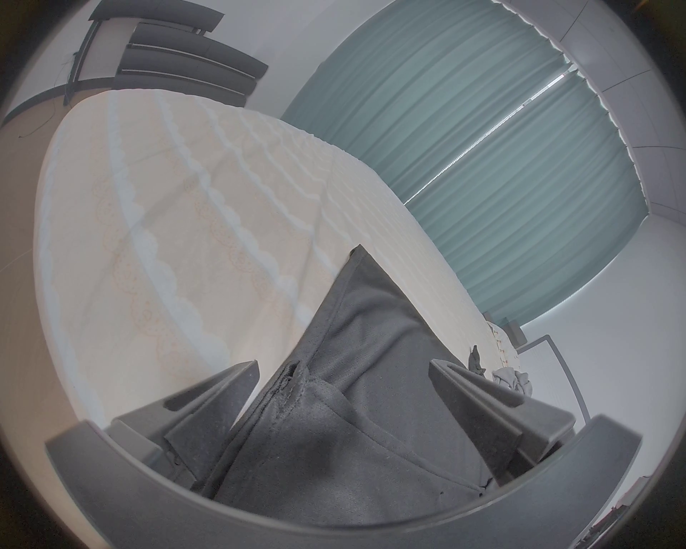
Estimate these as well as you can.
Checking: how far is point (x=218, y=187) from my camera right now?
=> Approx. 156 mm.
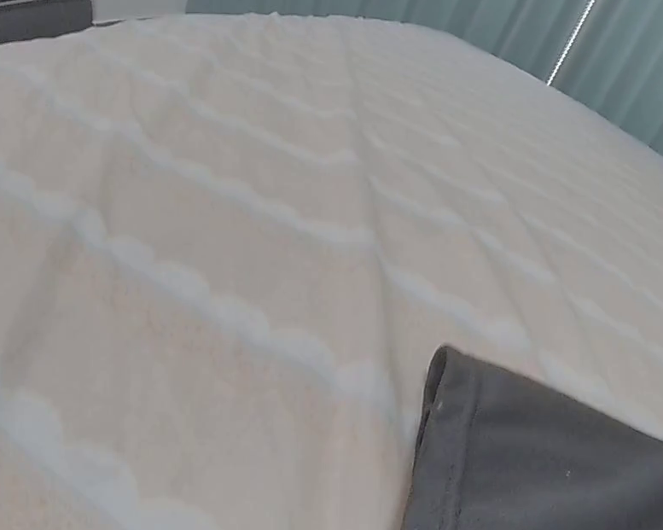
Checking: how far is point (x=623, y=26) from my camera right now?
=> Approx. 1199 mm.
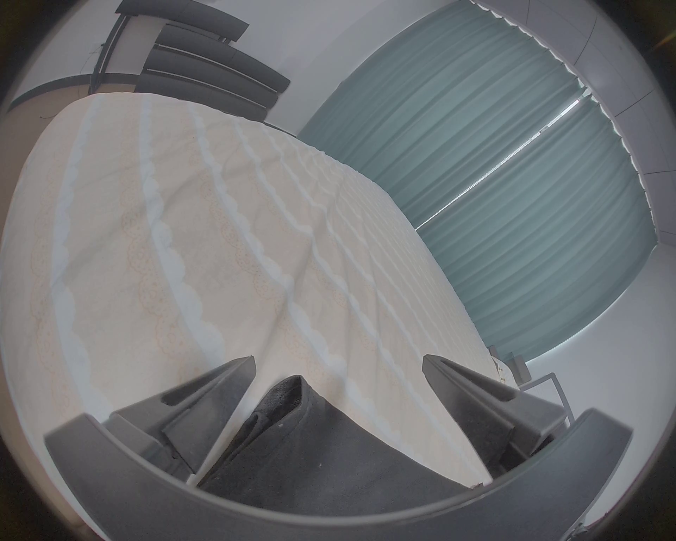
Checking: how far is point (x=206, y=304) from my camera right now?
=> Approx. 105 mm.
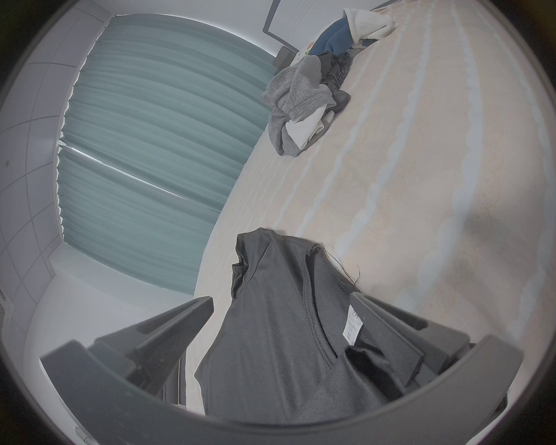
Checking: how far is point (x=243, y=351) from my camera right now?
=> Approx. 210 mm.
